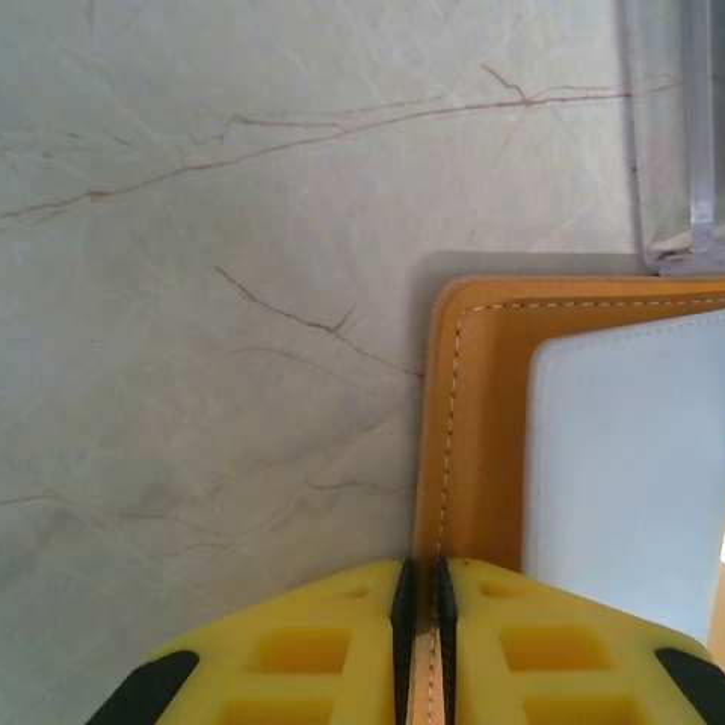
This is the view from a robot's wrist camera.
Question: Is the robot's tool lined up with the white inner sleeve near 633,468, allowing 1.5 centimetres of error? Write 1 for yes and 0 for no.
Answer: 0

